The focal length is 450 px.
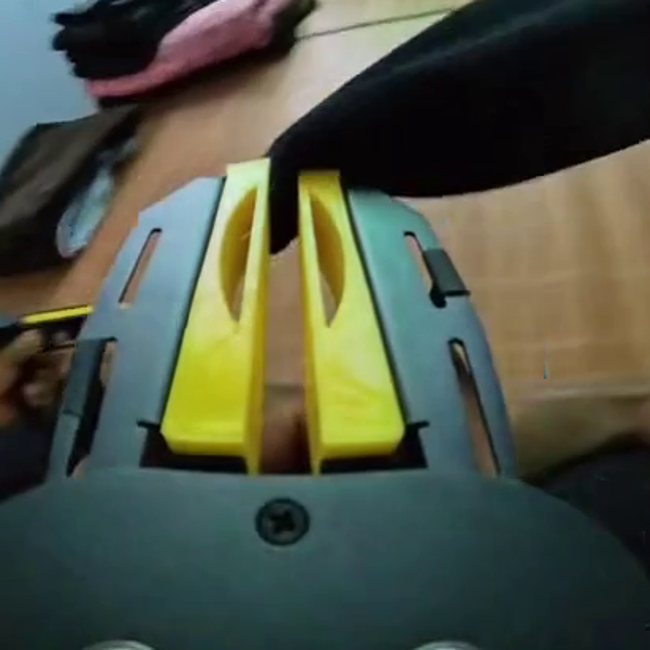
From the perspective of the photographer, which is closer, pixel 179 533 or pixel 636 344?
pixel 179 533

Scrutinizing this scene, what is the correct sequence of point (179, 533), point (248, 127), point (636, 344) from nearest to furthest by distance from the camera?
point (179, 533) < point (636, 344) < point (248, 127)

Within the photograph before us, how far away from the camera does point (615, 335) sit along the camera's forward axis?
35.9cm

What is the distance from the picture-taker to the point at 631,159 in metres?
0.440

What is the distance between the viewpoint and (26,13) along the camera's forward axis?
1.359 m

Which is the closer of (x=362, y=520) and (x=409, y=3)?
(x=362, y=520)

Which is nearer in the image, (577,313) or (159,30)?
(577,313)

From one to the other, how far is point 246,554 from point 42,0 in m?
2.361

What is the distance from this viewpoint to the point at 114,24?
86.4cm

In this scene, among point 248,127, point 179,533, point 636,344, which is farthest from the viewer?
point 248,127

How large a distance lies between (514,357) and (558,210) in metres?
0.184

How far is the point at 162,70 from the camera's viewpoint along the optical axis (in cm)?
95.6

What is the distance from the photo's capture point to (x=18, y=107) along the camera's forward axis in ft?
4.829

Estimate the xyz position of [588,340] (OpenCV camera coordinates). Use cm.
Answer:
(23.4, 2.6, 36.9)

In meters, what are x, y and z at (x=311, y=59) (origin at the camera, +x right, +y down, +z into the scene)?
(-0.025, -0.563, 0.839)

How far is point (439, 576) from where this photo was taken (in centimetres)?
5.1

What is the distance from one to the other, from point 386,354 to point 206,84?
1097 millimetres

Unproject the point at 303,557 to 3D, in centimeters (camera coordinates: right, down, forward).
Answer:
(-0.2, 2.8, 5.2)

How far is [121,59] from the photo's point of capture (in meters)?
0.953

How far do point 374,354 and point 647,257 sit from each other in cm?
43.7

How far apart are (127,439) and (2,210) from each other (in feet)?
2.868

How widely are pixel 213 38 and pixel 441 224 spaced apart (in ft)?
2.585

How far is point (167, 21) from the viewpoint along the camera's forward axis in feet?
3.179
